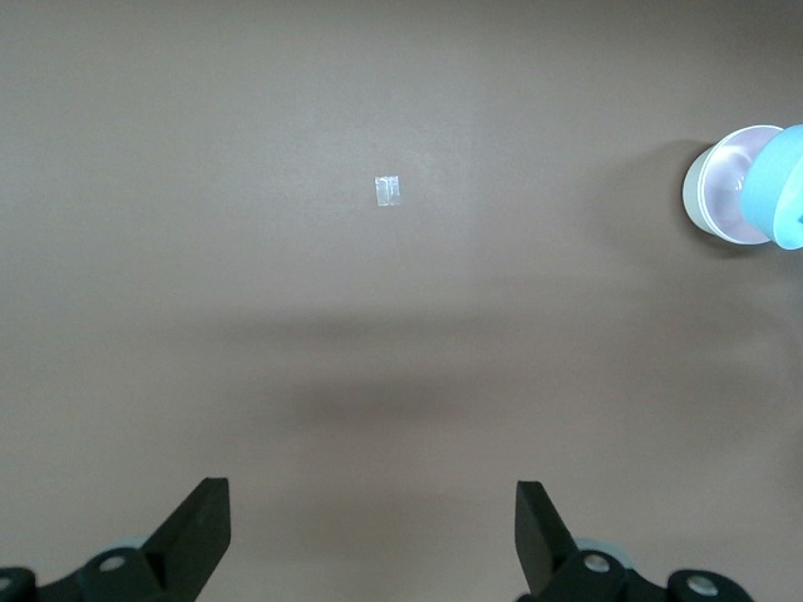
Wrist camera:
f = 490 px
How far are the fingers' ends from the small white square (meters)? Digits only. 0.390
